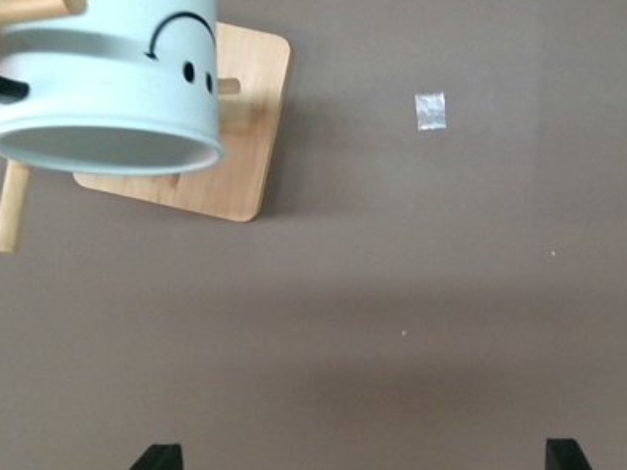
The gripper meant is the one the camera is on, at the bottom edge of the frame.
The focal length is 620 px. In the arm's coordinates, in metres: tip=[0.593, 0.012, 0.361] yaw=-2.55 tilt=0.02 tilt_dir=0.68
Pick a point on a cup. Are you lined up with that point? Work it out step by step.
Cup: at (102, 90)
Where the gripper would land: (403, 257)
Offset right in the picture ~ -0.106 m
Offset up in the picture ~ 0.109 m
Picture right, in the arm's axes = (cos(yaw), sin(yaw)) = (cos(-2.55), sin(-2.55)) = (-0.830, -0.558)
Picture up, in the arm's axes = (-sin(yaw), cos(yaw)) = (0.558, -0.830)
Move = offset right * picture right + offset up * picture up = -0.106 * (-0.830, -0.558) + 0.109 * (0.558, -0.830) = (0.149, -0.031) m
New position = tip + move = (0.593, 0.012) + (0.149, -0.031) = (0.742, -0.019) m
Distance to move = sqrt(0.149**2 + (-0.031)**2) = 0.152 m
Lined up (within 0.02 m)? 0.152 >= 0.02, so no
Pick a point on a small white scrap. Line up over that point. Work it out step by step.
Small white scrap: at (431, 117)
Where the gripper would land: (403, 257)
Offset right in the picture ~ 0.026 m
Offset up in the picture ~ 0.119 m
Picture right, in the arm's axes = (cos(yaw), sin(yaw)) = (cos(-2.55), sin(-2.55)) = (-0.830, -0.558)
Picture up, in the arm's axes = (-sin(yaw), cos(yaw)) = (0.558, -0.830)
Move = offset right * picture right + offset up * picture up = 0.026 * (-0.830, -0.558) + 0.119 * (0.558, -0.830) = (0.045, -0.113) m
New position = tip + move = (0.593, 0.012) + (0.045, -0.113) = (0.638, -0.101) m
Distance to move = sqrt(0.045**2 + (-0.113)**2) = 0.122 m
Lined up before the move (within 0.02 m)? 0.122 >= 0.02, so no
